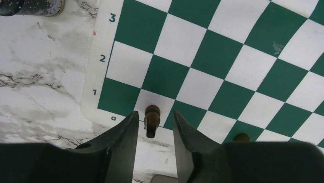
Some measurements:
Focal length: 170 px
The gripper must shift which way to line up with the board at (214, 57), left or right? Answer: right
